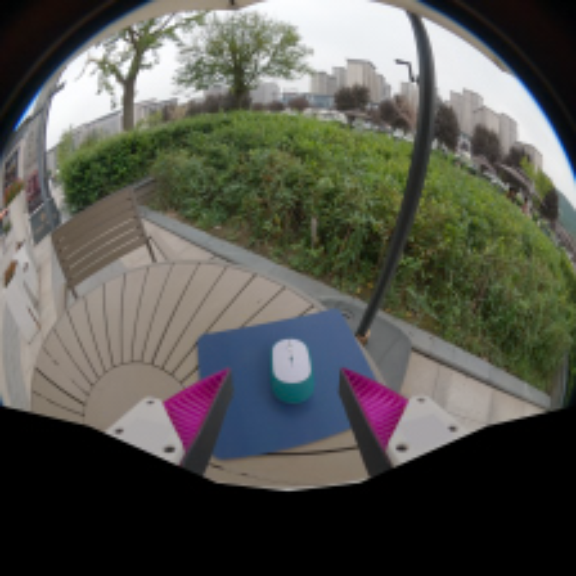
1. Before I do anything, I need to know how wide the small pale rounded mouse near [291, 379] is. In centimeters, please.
5.0 centimeters
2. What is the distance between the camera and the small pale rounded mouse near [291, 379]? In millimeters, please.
265 millimeters
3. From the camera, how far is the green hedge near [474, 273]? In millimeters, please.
1093 millimeters
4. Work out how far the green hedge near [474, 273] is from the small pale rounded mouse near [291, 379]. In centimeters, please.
149.1 centimeters
